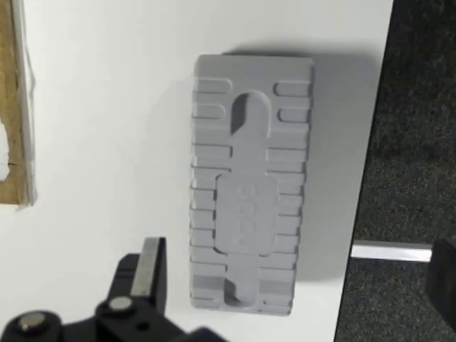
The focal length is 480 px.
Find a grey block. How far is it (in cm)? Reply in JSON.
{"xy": [252, 88], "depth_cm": 21.2}
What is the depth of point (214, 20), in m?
0.247
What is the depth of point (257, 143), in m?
0.214
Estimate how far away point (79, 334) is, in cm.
10.9
